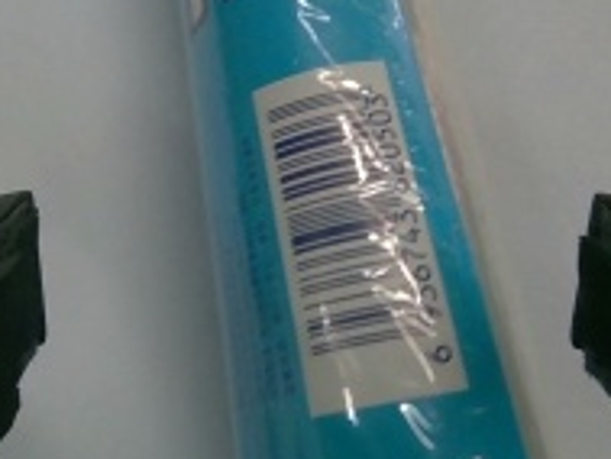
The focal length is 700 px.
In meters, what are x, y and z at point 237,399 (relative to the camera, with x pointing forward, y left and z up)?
(0.125, 0.012, -0.030)

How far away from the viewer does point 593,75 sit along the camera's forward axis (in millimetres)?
205

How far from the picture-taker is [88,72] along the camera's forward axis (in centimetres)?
18.7

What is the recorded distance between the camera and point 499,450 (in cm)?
11.0

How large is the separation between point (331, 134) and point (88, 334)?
0.081 m

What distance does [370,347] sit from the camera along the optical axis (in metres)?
0.114

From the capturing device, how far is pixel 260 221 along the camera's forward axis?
0.124m

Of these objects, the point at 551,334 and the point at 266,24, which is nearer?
the point at 266,24

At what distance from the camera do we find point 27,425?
15.7cm

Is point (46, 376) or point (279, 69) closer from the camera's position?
point (279, 69)

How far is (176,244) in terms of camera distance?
17.5 centimetres

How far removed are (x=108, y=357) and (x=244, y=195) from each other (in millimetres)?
63

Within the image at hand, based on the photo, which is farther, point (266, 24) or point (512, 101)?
point (512, 101)

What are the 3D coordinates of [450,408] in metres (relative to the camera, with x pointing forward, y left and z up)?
(0.111, -0.022, -0.027)

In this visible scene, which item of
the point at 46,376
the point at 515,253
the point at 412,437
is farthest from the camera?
the point at 515,253

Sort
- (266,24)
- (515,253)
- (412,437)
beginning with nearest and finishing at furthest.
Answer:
(412,437)
(266,24)
(515,253)

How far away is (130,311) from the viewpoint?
168 millimetres

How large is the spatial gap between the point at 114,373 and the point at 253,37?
8.5cm

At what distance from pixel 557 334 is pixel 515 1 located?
100mm

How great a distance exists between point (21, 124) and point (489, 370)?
0.133 metres

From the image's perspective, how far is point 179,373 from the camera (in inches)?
6.49

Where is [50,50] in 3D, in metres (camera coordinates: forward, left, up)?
(0.187, 0.071, 0.050)

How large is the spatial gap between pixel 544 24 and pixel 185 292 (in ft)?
0.430
